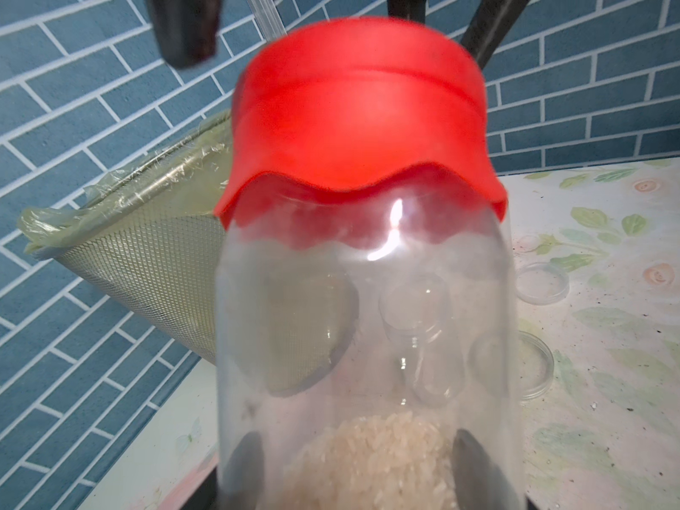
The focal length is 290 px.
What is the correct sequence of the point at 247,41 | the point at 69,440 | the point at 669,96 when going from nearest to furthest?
the point at 669,96, the point at 69,440, the point at 247,41

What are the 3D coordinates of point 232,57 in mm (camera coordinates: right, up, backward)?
(-208, 362, -599)

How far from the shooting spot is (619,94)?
16.41 inches

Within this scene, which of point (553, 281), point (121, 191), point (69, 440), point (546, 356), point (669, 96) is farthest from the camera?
point (69, 440)

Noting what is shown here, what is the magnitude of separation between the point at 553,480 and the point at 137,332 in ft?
1.942

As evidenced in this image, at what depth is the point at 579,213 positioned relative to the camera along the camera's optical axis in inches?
15.06

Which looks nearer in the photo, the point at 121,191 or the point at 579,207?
the point at 121,191

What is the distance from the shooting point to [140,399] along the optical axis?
503 mm

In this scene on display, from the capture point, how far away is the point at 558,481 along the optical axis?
206 millimetres

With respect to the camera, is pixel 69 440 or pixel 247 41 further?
pixel 247 41

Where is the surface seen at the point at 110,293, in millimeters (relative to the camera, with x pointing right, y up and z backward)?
(-216, -34, -282)

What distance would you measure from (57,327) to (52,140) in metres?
0.244

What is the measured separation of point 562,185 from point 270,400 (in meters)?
0.532

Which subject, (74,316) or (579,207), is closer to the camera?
(579,207)

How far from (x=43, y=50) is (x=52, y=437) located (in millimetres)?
500

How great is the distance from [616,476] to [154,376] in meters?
0.631

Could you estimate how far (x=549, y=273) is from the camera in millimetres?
326

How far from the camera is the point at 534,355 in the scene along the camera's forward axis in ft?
0.915

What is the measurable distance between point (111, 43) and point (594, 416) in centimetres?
73.6

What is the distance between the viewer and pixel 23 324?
40.5 centimetres

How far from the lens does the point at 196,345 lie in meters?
0.339

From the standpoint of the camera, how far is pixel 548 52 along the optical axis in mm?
430

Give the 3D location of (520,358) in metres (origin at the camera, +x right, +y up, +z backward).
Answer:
(0.189, -0.101, -0.282)
